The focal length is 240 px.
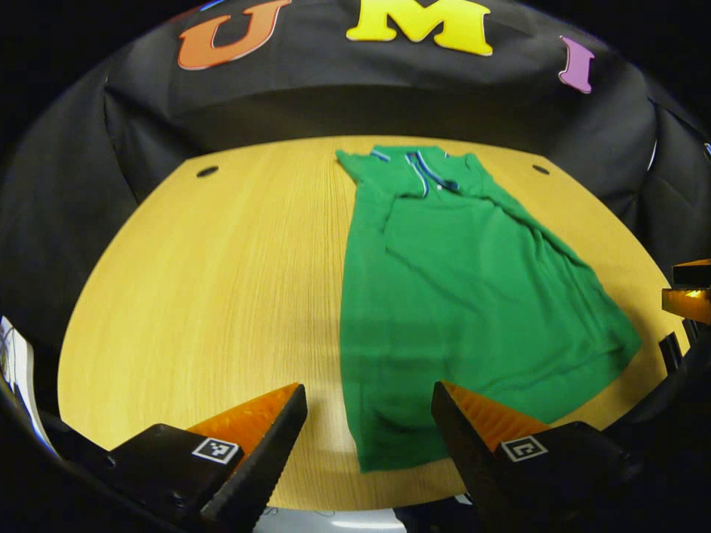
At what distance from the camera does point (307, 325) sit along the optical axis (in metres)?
0.19

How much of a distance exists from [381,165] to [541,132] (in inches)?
22.05

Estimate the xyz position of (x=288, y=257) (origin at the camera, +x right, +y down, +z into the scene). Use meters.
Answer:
(-0.071, -0.010, 0.242)

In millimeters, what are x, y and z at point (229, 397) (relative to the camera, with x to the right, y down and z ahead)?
(-103, 118, 142)

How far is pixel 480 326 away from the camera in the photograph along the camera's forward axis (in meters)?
0.18

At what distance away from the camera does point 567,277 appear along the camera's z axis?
19.5cm

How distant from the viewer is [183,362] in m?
0.16

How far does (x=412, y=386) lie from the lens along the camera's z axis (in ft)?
0.49

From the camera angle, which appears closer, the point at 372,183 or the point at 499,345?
the point at 499,345

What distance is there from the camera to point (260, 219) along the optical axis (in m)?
0.28

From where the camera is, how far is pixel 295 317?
19.5cm

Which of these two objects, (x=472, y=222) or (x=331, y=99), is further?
(x=331, y=99)

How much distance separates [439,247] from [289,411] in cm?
22.1

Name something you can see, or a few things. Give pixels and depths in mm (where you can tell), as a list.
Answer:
- striped collar (426, 172)
- wooden table (208, 296): 207 mm

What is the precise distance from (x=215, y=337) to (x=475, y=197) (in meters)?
0.39

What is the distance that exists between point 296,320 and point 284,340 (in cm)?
2.2

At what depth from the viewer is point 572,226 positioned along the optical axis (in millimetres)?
279

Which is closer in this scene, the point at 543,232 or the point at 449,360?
the point at 449,360
